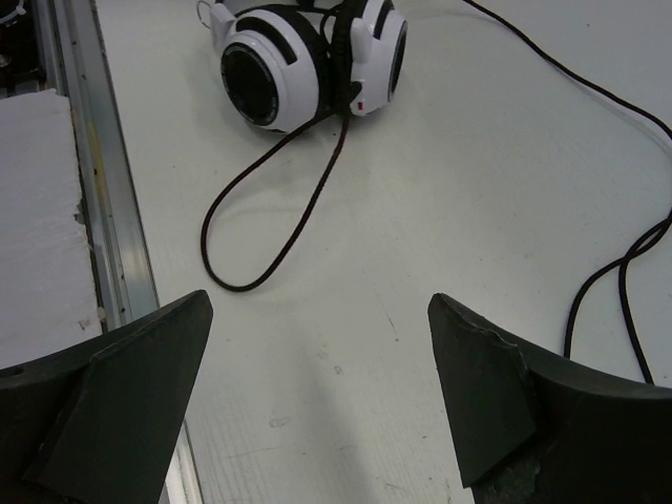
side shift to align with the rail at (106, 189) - left: 195 millimeters
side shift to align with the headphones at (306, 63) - left: 18 millimeters
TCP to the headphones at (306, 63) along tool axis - 228 millimeters
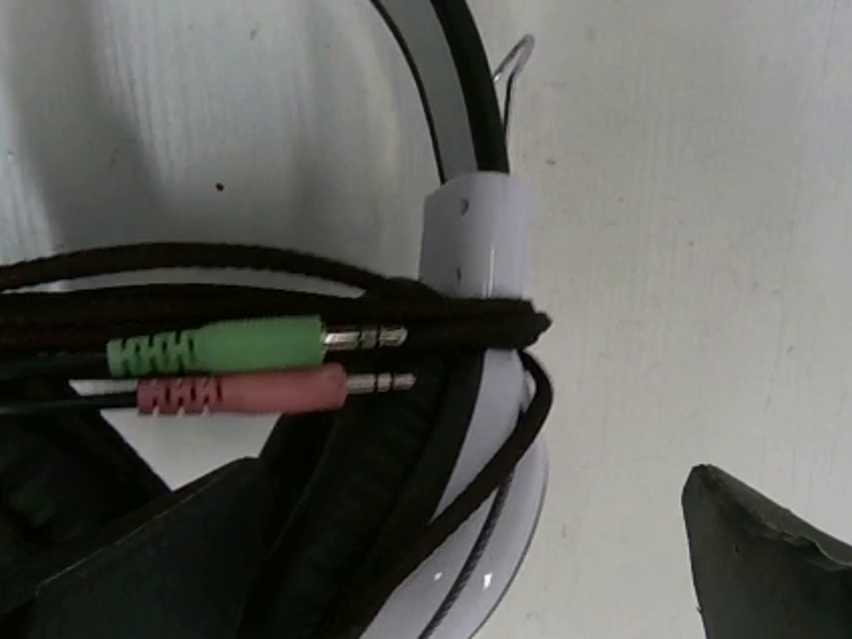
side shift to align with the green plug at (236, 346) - left: 42 millimeters
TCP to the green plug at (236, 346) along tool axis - 14 millimeters
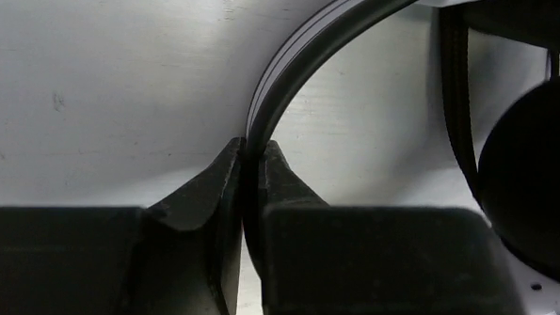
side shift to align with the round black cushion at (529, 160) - right: 122 millimeters
